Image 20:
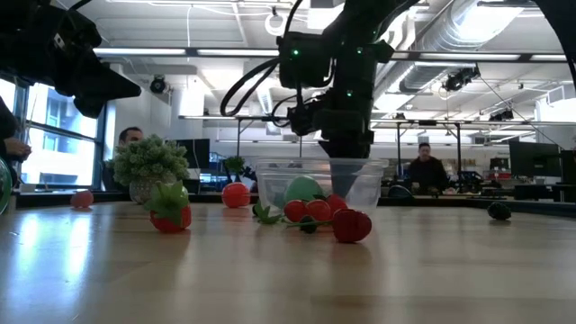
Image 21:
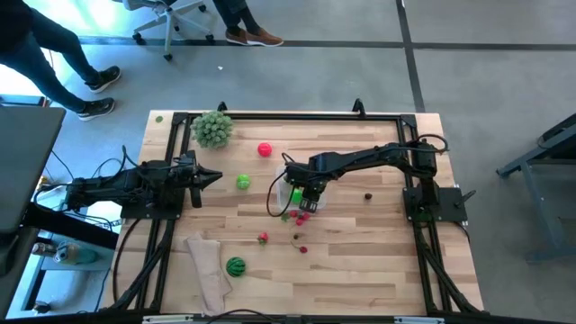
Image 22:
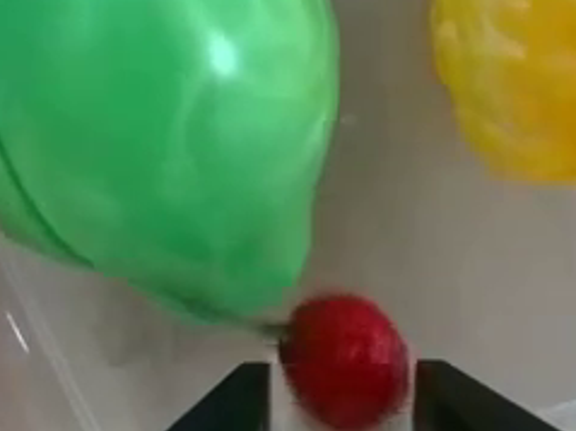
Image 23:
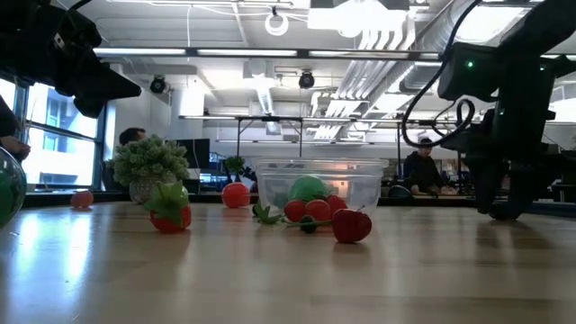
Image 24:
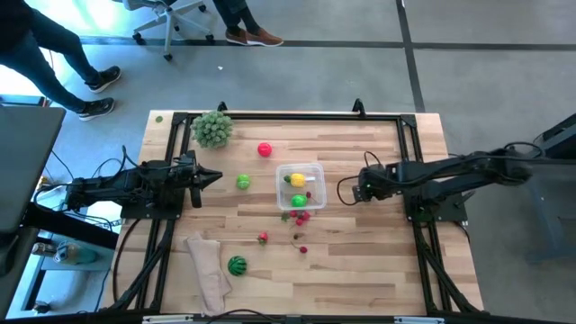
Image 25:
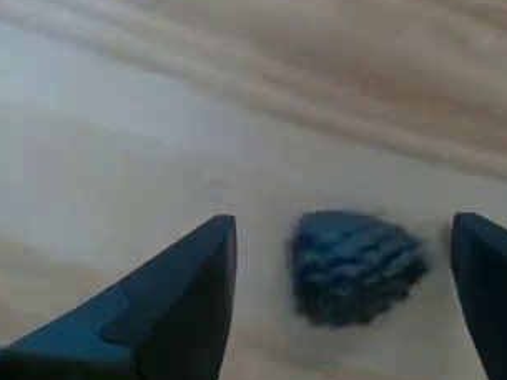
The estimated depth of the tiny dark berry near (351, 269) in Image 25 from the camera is 11 centimeters.
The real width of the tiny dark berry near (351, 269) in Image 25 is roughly 3 centimeters.
